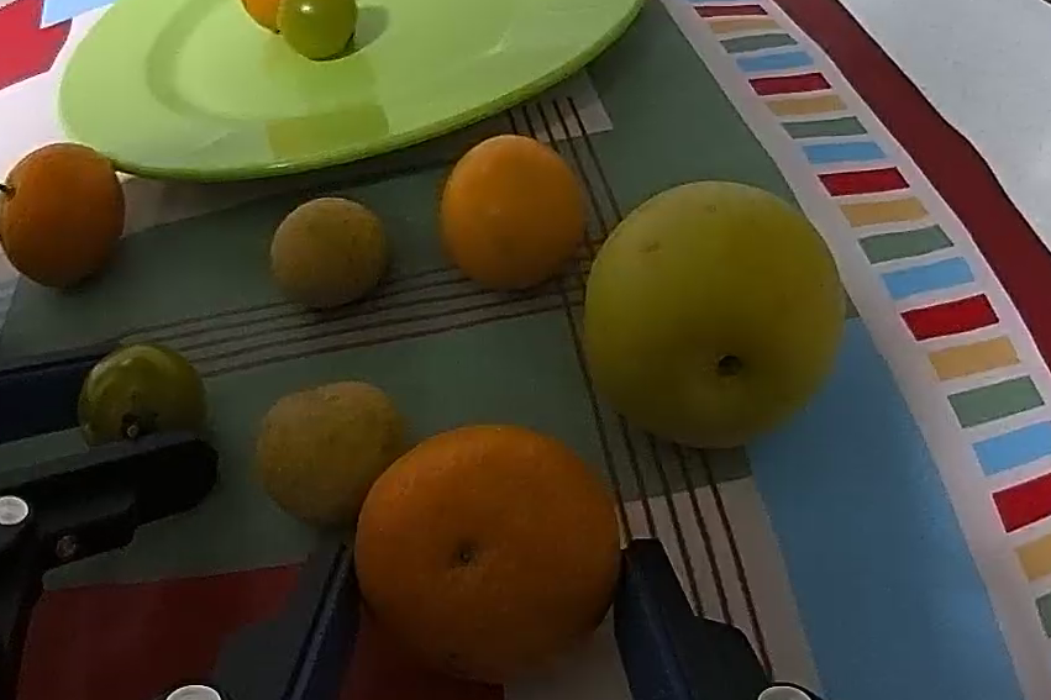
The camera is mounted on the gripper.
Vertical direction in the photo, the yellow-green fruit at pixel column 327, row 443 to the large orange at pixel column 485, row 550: down.
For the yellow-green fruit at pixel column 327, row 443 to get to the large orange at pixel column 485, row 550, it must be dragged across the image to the right.
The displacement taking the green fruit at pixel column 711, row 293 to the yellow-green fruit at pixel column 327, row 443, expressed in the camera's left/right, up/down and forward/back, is 64 millimeters to the left, 26 millimeters down and 16 millimeters forward.
